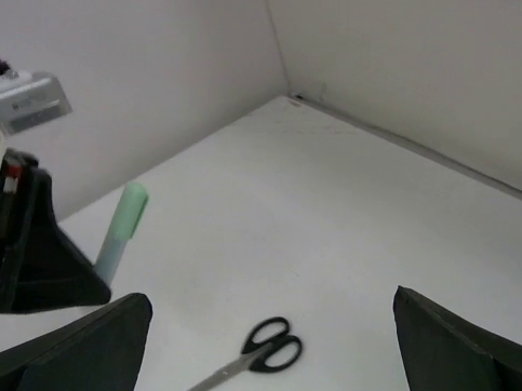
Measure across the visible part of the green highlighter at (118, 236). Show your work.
Actual size ≈ 8.1 cm
Edges: (102, 278), (140, 183)
Size in pixels = √((140 − 102)² + (278 − 183)²) = 102 px
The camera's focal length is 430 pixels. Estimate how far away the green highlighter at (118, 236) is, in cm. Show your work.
Distance from the camera = focal length × actual size ÷ size in pixels = 430 × 8.1 ÷ 102 = 34.1 cm
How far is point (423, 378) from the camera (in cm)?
12.0
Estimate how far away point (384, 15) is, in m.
0.581
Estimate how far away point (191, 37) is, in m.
0.743
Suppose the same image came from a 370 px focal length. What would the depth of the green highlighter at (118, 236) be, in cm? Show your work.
Distance from the camera = focal length × actual size ÷ size in pixels = 370 × 8.1 ÷ 102 = 29.4 cm
